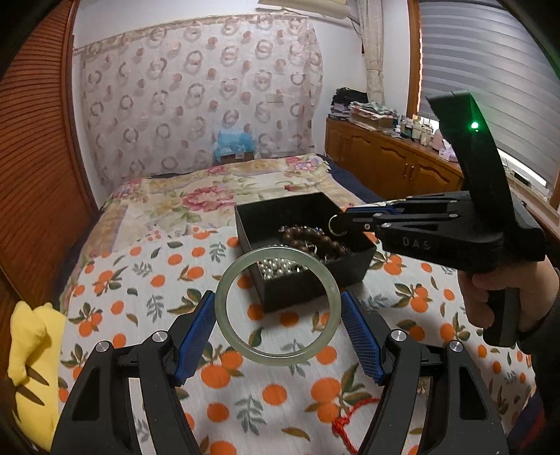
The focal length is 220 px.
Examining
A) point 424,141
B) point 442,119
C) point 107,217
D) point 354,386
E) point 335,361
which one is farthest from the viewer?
point 424,141

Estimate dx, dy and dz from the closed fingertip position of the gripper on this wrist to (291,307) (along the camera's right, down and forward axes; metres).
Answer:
(0.012, 0.040, 0.092)

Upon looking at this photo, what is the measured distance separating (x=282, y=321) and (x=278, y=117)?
80.70 inches

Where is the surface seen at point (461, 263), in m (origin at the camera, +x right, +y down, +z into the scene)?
(0.101, 0.014, 0.087)

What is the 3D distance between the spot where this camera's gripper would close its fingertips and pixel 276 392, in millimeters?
101

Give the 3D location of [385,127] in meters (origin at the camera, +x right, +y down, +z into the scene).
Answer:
(0.895, -0.932, 1.483)

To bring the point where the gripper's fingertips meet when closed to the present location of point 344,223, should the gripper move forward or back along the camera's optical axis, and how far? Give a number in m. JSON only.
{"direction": "forward", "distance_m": 0.064}

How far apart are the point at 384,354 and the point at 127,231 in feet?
3.115

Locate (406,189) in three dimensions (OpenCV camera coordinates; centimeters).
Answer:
(91.4, -35.4, 133.7)

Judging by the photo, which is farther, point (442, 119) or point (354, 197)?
point (354, 197)

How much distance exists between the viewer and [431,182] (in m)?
1.114

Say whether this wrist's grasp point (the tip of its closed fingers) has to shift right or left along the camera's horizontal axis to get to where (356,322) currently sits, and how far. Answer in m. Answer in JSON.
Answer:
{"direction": "right", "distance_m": 0.036}

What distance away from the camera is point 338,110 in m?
1.862

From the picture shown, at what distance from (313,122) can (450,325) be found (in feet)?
7.366

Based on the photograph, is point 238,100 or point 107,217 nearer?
point 107,217

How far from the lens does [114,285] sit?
0.738 ft

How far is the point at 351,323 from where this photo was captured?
0.322ft

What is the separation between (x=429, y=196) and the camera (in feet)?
0.543

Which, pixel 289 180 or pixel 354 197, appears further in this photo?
pixel 289 180

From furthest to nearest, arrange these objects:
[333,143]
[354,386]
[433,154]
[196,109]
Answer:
[333,143] > [196,109] > [433,154] > [354,386]

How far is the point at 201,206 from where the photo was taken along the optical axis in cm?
94.5

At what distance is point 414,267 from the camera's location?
0.872ft

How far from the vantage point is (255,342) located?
190 mm

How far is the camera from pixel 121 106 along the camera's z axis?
1.227 meters

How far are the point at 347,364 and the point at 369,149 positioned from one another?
1800 mm

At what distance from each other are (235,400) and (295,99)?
219.5 cm

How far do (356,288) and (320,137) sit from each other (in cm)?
223.0
